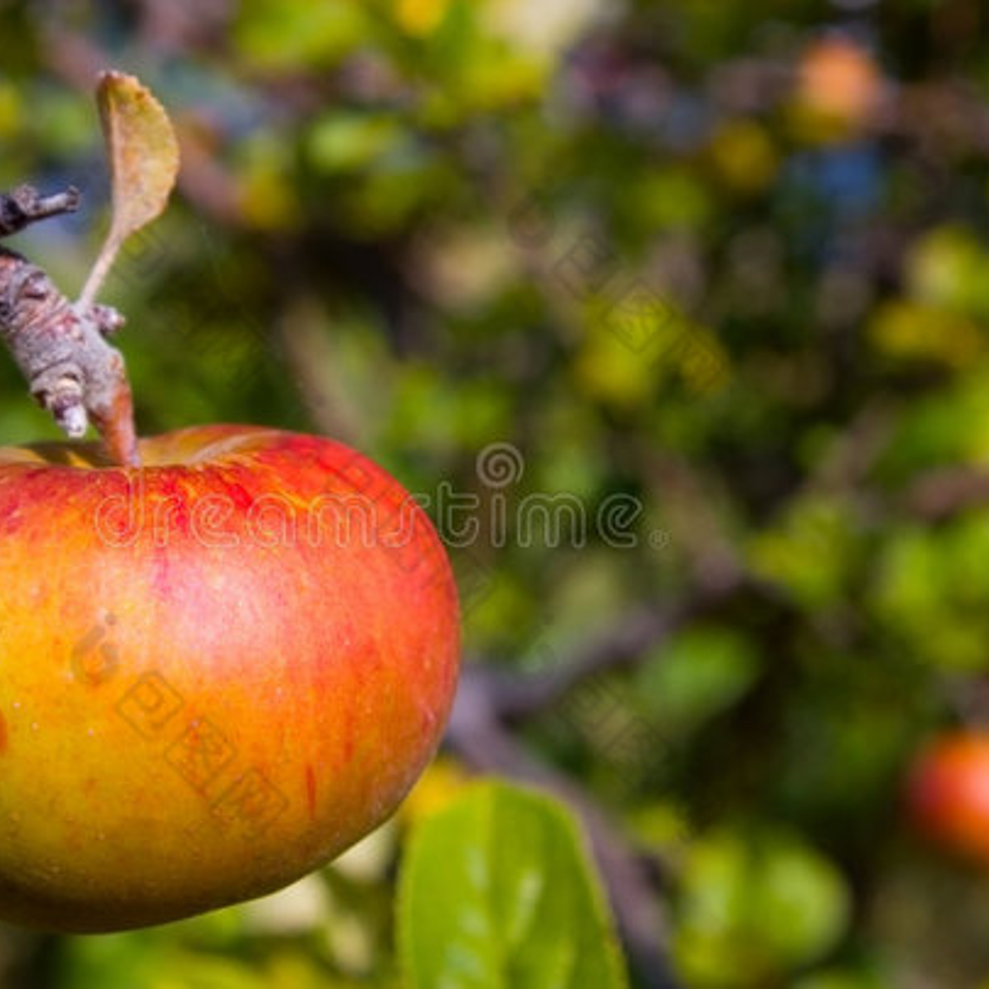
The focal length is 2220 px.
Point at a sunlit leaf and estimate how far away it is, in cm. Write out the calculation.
Position in the image: (133, 164)
Endpoints: (89, 301), (140, 84)
Apparent size = sqrt((140 - 89)^2 + (301 - 84)^2) = 223 px
Real size ≈ 2.6 cm
Depth = focal length * real size / apparent size = 2220 * 2.6 / 223 = 25.9 cm
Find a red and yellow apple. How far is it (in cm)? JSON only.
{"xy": [140, 670], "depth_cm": 24.5}
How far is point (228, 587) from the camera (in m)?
0.25
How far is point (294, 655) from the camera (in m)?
0.25
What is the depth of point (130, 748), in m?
0.25
